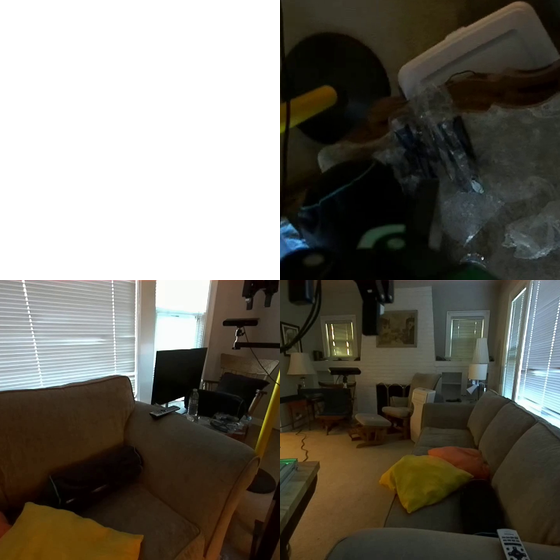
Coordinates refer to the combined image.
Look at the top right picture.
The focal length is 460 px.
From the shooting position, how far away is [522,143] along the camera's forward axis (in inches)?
31.98

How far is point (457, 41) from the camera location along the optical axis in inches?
47.93

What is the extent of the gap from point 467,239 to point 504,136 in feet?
0.73

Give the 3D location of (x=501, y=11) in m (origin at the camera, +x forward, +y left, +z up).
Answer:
(1.169, -0.209, 0.330)

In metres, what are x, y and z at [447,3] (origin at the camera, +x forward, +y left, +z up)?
(1.325, -0.079, 0.389)

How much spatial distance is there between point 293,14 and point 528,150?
37.74 inches

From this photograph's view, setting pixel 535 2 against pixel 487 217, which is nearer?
pixel 487 217

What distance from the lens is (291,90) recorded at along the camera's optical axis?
1.56 meters

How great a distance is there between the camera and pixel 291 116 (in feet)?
4.25

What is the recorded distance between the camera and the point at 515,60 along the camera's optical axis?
3.898 ft

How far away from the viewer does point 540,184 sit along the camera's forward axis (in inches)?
32.63

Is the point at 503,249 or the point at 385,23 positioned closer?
the point at 503,249

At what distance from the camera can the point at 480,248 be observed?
902 millimetres

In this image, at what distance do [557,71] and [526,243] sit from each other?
344 mm

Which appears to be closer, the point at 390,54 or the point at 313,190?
the point at 313,190

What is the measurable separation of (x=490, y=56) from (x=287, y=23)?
0.67m

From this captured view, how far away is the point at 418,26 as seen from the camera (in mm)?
1376

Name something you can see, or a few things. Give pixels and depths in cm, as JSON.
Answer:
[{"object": "table", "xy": [540, 131], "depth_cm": 79.6}]
